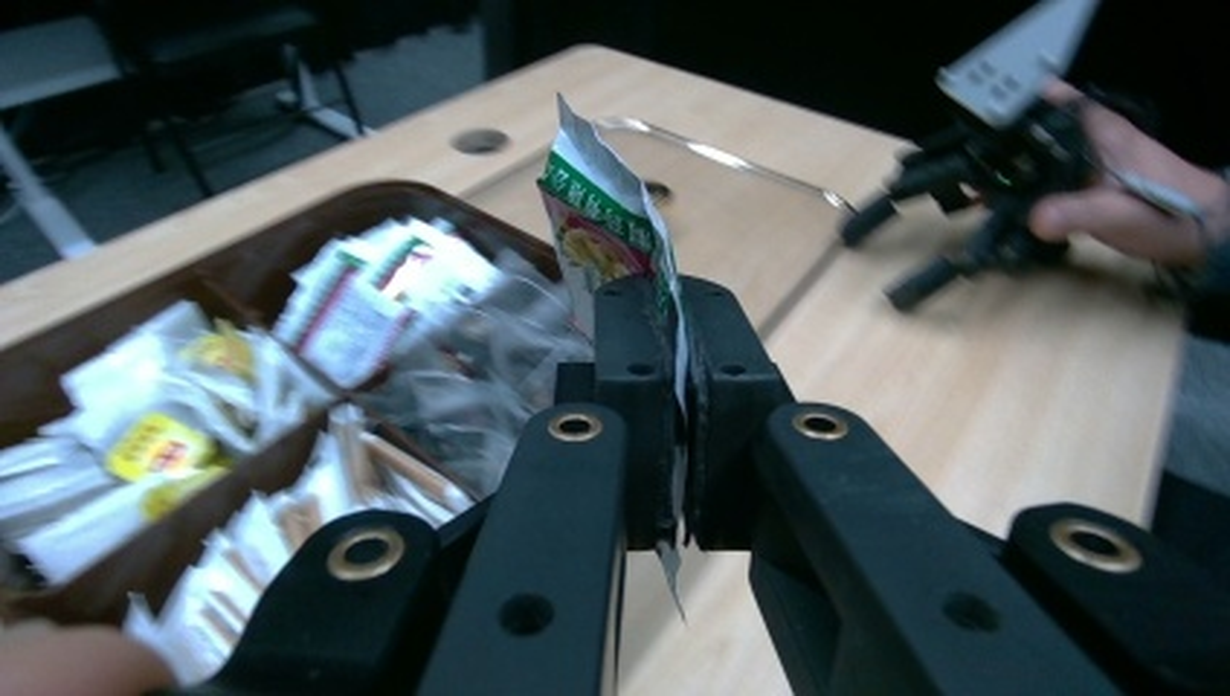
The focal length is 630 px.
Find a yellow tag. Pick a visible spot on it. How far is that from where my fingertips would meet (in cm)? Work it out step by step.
Where the fingertips would meet: pixel (643, 321), depth ≈ 10.8 cm
Yellow tag: pixel (163, 448), depth ≈ 26.0 cm
Ahead = object depth - fingertip depth = 26.0 - 10.8 = 15.2 cm
Right of the fingertips ≈ -19.3 cm
Down from the fingertips ≈ 4.6 cm
Straight-line distance = √(ahead² + right² + down²) = √(15.2² + (-19.3)² + 4.6²) = 25.0 cm
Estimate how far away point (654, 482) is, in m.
0.086
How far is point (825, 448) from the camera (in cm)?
7.3
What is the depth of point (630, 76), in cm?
65.7
